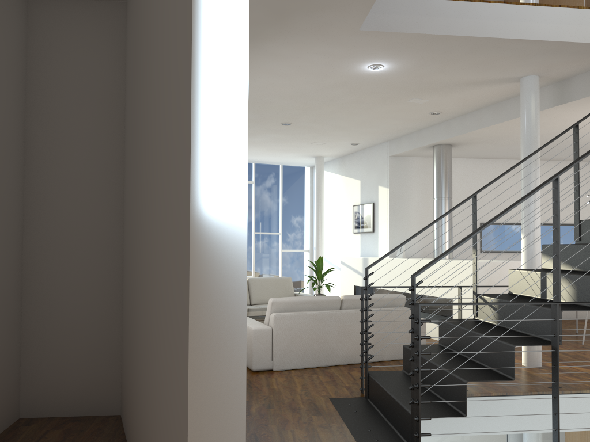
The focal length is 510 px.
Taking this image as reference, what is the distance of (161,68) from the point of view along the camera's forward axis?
1594 mm

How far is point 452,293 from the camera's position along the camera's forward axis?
5.17m

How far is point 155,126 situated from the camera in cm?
170

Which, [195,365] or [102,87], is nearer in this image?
[195,365]

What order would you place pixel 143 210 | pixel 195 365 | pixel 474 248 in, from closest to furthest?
pixel 195 365
pixel 143 210
pixel 474 248

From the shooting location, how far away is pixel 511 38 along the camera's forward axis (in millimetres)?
3493

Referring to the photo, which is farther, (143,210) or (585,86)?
(585,86)

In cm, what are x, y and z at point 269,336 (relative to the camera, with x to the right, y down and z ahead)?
(-20, 80, 398)

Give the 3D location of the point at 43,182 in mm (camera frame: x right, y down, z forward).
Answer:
(-1437, -295, 2918)

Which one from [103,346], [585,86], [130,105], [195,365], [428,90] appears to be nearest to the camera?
[195,365]

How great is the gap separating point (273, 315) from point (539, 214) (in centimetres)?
232

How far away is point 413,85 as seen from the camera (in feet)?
14.8

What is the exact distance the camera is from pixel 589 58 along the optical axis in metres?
3.85

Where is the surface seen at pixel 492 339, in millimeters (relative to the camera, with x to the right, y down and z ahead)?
(1036, 553, 2674)

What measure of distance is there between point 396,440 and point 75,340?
1.84 metres

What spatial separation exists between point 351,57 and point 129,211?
2.16 metres

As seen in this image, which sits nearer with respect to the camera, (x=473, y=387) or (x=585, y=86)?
(x=473, y=387)

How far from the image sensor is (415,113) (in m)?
5.44

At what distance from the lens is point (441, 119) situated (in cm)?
568

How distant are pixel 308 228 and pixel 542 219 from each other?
3.75 meters

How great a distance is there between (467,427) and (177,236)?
112 inches

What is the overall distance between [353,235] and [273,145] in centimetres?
179

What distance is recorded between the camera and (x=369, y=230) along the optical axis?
7.21 metres
